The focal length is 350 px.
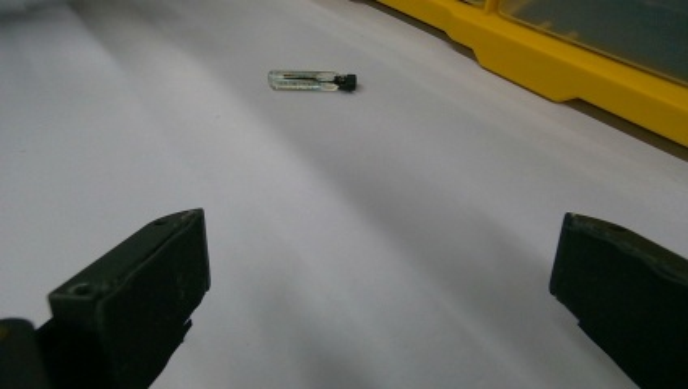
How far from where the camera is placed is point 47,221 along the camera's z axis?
166mm

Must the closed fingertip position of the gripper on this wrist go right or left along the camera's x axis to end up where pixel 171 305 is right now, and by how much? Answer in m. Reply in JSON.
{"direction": "left", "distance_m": 0.043}

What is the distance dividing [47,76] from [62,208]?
0.433 ft

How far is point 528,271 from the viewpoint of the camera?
0.13m

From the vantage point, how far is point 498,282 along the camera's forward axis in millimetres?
131

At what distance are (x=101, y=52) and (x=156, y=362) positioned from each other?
0.899ft

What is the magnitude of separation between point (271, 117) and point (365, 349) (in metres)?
0.13

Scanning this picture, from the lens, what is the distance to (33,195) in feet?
0.58

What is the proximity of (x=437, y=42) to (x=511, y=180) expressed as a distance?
118 millimetres

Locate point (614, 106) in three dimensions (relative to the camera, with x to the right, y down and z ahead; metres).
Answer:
(0.130, -0.042, 0.167)

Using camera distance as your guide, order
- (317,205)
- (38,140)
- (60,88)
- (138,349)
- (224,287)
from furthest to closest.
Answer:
(60,88)
(38,140)
(317,205)
(224,287)
(138,349)

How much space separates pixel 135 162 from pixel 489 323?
183 mm

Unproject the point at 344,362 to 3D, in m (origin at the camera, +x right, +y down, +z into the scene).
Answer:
(0.000, 0.057, 0.119)

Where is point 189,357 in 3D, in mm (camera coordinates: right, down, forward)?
(-55, 58, 124)

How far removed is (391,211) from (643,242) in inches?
3.64

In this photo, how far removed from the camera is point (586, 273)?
7.9 cm

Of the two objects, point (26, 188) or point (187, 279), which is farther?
point (26, 188)

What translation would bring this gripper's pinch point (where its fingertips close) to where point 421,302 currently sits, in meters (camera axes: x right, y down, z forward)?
(0.020, 0.033, 0.017)

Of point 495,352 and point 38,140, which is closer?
point 495,352

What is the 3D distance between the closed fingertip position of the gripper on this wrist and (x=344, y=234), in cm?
3.9

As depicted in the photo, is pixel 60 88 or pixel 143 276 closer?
pixel 143 276

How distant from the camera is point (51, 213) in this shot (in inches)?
6.64

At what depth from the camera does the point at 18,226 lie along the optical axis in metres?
0.17

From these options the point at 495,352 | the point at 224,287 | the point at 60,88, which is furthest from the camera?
the point at 60,88

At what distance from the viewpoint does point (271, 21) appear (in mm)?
264

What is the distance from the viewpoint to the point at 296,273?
0.14 metres

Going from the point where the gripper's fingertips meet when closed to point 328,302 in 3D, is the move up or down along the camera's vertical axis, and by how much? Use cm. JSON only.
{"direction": "down", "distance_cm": 3.4}
